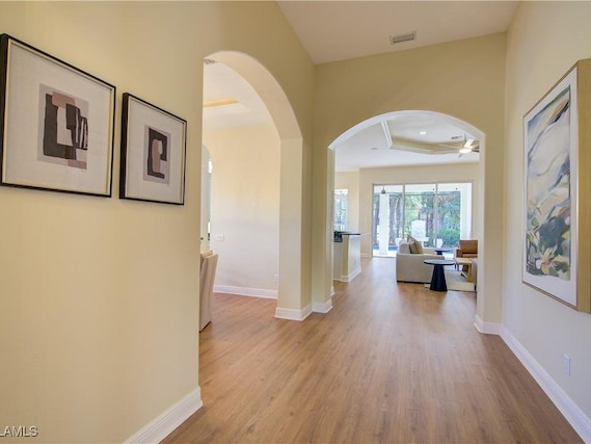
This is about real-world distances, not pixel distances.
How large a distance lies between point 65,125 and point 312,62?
145 inches

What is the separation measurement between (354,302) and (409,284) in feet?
6.85

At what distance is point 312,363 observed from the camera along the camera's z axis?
2794 mm

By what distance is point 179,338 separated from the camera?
195cm

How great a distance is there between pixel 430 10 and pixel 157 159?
3206mm

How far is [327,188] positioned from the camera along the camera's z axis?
433 cm

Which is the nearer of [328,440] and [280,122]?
[328,440]

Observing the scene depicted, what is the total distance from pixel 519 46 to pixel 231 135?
13.7 feet

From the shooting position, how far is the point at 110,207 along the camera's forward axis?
151cm

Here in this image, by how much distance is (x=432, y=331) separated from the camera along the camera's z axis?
11.9ft

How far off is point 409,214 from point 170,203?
33.0 feet

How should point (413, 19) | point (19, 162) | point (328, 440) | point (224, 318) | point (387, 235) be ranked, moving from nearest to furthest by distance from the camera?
point (19, 162) → point (328, 440) → point (413, 19) → point (224, 318) → point (387, 235)

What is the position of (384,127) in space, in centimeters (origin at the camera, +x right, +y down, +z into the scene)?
(167, -177, 573)

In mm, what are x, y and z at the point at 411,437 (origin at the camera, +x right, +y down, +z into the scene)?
(697, 1287, 1834)

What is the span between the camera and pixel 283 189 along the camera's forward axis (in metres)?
4.06

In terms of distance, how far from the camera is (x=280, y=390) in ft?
7.66

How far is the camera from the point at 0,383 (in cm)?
113

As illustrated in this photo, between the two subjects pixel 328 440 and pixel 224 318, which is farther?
pixel 224 318

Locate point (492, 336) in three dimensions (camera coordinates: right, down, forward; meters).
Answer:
(2.24, 1.29, 3.47)

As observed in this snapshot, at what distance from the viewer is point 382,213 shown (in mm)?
11191

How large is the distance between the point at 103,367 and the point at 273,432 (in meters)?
1.05

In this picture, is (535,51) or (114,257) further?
(535,51)

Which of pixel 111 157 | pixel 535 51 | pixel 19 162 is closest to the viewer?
pixel 19 162
